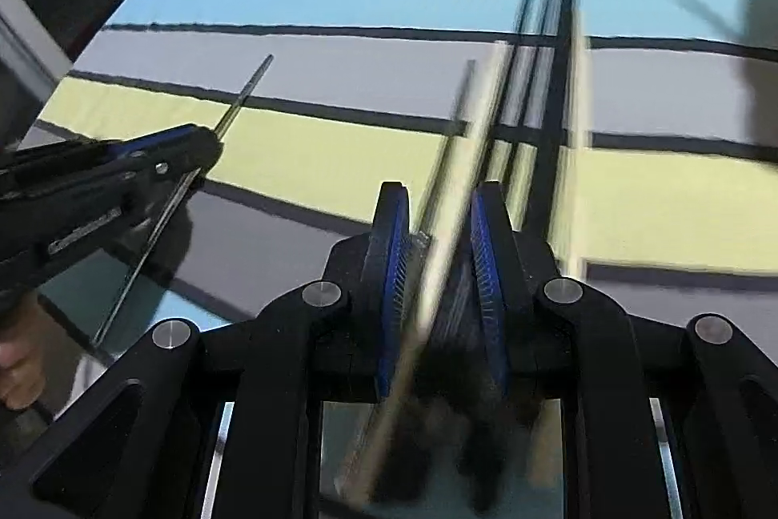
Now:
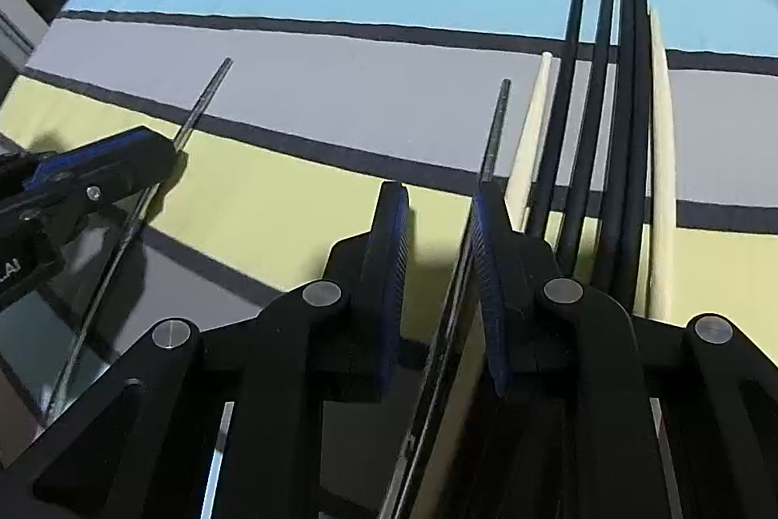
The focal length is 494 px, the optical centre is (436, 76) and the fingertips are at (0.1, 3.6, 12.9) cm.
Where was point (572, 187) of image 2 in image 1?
[517, 126]
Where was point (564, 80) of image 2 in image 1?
[513, 58]
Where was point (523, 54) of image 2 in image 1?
[485, 43]
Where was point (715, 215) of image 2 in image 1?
[621, 142]
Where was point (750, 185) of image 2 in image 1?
[649, 122]
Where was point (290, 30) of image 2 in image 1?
[314, 34]
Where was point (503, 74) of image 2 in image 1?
[469, 56]
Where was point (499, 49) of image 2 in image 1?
[469, 40]
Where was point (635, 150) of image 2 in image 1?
[563, 101]
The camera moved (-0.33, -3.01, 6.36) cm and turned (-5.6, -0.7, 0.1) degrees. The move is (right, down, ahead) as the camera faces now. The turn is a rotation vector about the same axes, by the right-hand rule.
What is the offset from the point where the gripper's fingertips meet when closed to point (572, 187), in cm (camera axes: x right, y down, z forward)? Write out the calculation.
Same point in image 1: (517, 126)
Lens distortion: small
Without the rotation = (517, 126) rotated by (5.6, 0.7, -0.1) degrees = (523, 77)
Disparity in y = 77 - 187 = -110 px
Pixels from centre = 77 - 76 = 1 px
Depth = (focal length * move down - pixels from centre * move ahead) / disparity = (494 * (-3.01) - 1 * 6.36) / (-110) = (-1486.94 - 6.36) / (-110) = -1493.3 / (-110) = 13.6 cm
Right of the camera ~ 3.9 cm
Down from the camera ~ 3.2 cm
From the fingertips = (right, down, depth) - fingertips = (3.9, 3.2, 13.6) - (0.1, 3.6, 12.9) = (3.8, -0.4, 0.7) cm
Between the fingers? maybe
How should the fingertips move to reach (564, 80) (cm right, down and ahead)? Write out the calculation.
Same point in image 1: (513, 58)
Lens distortion: small
Without the rotation = (513, 58) rotated by (5.6, 0.7, -0.1) degrees = (520, 9)
Disparity in y = 9 - 80 = -71 px
Pixels from centre = 9 - 76 = -67 px
Depth = (focal length * move down - pixels from centre * move ahead) / disparity = (494 * (-3.01) - (-67) * 6.36) / (-71) = (-1486.94 - (-426.12)) / (-71) = -1060.82 / (-71) = 14.9 cm
Right of the camera = (x - centre x) * depth / focal length = (564 - 436) * 14.9 / 494 = 3.9 cm
Down from the camera = (y - centre y) * depth / focal length = (80 - 76) * 14.9 / 494 = 0.1 cm
From the fingertips = (right, down, depth) - fingertips = (3.9, 0.1, 14.9) - (0.1, 3.6, 12.9) = (3.8, -3.5, 2.0) cm
Between the fingers? no
